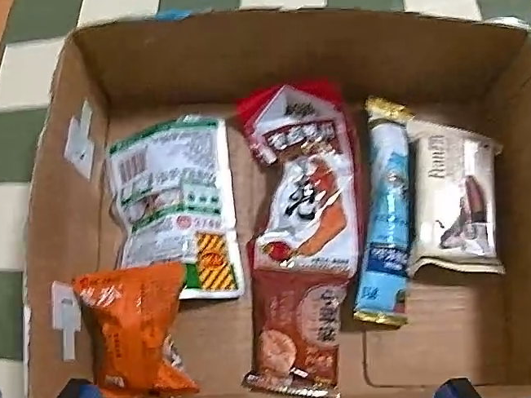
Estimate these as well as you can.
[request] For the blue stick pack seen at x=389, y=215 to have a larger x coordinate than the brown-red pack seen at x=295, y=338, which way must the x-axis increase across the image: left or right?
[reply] Right
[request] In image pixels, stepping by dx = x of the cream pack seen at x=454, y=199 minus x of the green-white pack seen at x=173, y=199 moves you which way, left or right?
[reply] Right
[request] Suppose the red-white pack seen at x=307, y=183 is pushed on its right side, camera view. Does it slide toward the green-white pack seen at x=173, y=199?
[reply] Yes
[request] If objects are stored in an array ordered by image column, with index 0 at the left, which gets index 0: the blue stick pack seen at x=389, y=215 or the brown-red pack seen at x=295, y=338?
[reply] The brown-red pack
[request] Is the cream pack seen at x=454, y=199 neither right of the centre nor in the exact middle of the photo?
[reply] No
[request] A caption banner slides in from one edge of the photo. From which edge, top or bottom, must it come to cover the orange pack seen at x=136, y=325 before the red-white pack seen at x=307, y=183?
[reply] Bottom
